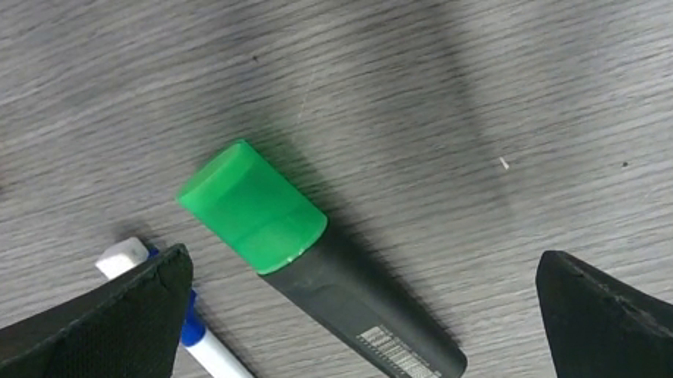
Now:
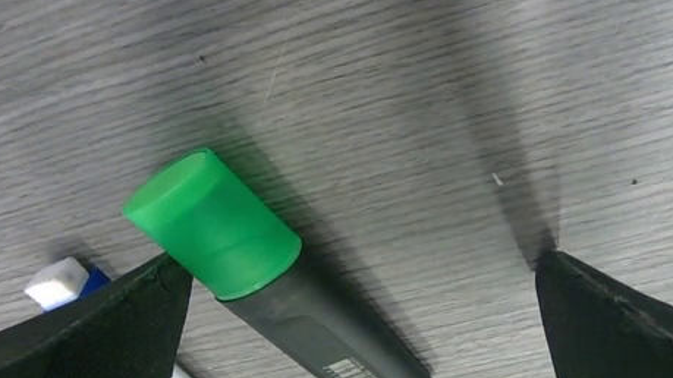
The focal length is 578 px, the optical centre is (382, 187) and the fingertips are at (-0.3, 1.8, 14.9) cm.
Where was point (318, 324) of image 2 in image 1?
[348, 293]
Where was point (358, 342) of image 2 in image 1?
[386, 311]
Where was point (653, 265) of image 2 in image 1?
[647, 244]
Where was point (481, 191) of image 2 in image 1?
[491, 173]
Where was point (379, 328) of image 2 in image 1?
[406, 302]
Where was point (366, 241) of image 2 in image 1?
[391, 221]
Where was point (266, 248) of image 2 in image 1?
[295, 225]
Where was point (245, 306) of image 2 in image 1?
[281, 278]
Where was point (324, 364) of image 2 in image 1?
[356, 333]
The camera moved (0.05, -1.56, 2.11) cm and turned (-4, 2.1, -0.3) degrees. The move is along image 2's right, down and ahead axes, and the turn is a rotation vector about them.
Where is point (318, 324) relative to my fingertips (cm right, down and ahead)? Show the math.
In image 1: (348, 293)
Lens distortion: small
With the camera's turn undone = (348, 293) rotated by (4, -2.1, 0.3) degrees = (327, 252)
Shift in y = 252 − 324 = -72 px
Pixels from centre = 252 − 187 = 65 px
Depth = (focal length × move down − pixels from centre × move ahead) ÷ shift = (578 × (-1.56) − 65 × 2.11) ÷ (-72) = (-901.68 − 137.15) ÷ (-72) = -1038.83 ÷ (-72) = 14.4 cm
Right of the camera = (x − centre x) × depth ÷ focal length = (318 − 382) × 14.4 ÷ 578 = -1.6 cm
Down from the camera = (y − centre y) × depth ÷ focal length = (324 − 187) × 14.4 ÷ 578 = 3.4 cm
From the fingertips = (right, down, depth) − fingertips = (-1.6, 3.4, 14.4) − (-0.3, 1.8, 14.9) = (-1.3, 1.6, -0.5) cm
Between the fingers? yes
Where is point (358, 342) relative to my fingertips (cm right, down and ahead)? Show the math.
In image 1: (386, 311)
Lens distortion: small
With the camera's turn undone = (386, 311) rotated by (4, -2.1, 0.3) degrees = (364, 269)
Shift in y = 269 − 342 = -73 px
Pixels from centre = 269 − 187 = 82 px
Depth = (focal length × move down − pixels from centre × move ahead) ÷ shift = (578 × (-1.56) − 82 × 2.11) ÷ (-73) = (-901.68 − 173.02) ÷ (-73) = -1074.7 ÷ (-73) = 14.7 cm
Right of the camera = (x − centre x) × depth ÷ focal length = (358 − 382) × 14.7 ÷ 578 = -0.6 cm
Down from the camera = (y − centre y) × depth ÷ focal length = (342 − 187) × 14.7 ÷ 578 = 3.9 cm
From the fingertips = (right, down, depth) − fingertips = (-0.6, 3.9, 14.7) − (-0.3, 1.8, 14.9) = (-0.3, 2.1, -0.2) cm
Between the fingers? maybe
